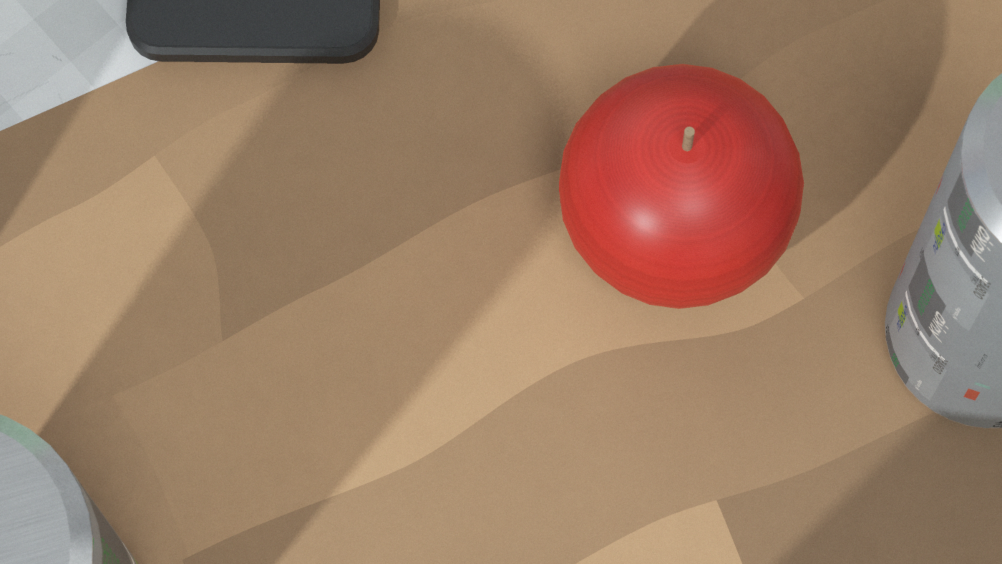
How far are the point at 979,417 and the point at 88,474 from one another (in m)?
0.230

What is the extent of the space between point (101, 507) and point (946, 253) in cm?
23.0

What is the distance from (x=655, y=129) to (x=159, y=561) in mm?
169

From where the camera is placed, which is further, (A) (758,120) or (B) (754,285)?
(B) (754,285)

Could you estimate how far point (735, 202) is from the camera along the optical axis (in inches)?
24.81

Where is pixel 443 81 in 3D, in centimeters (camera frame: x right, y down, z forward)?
(-1.6, -5.5, 69.9)

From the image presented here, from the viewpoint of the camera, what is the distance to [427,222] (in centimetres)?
68.6

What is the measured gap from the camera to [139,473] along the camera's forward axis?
66.6 centimetres

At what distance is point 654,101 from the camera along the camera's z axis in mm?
637

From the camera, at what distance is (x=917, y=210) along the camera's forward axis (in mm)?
685

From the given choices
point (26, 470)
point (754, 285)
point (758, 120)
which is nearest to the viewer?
point (26, 470)

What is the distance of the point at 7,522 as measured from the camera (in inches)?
21.15

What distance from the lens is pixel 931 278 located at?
60.2 cm

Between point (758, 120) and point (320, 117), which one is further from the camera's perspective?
point (320, 117)

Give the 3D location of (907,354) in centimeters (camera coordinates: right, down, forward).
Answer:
(10.3, 1.8, 64.9)

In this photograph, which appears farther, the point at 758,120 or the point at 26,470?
the point at 758,120

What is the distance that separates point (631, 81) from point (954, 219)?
112 mm

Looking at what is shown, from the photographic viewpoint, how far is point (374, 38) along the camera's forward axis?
697 mm

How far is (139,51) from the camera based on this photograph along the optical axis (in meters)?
0.698

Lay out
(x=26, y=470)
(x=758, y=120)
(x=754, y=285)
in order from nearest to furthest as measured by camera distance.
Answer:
(x=26, y=470), (x=758, y=120), (x=754, y=285)

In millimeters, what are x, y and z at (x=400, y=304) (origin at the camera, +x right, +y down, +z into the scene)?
(-27, 6, 679)

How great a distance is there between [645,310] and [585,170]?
5.5cm
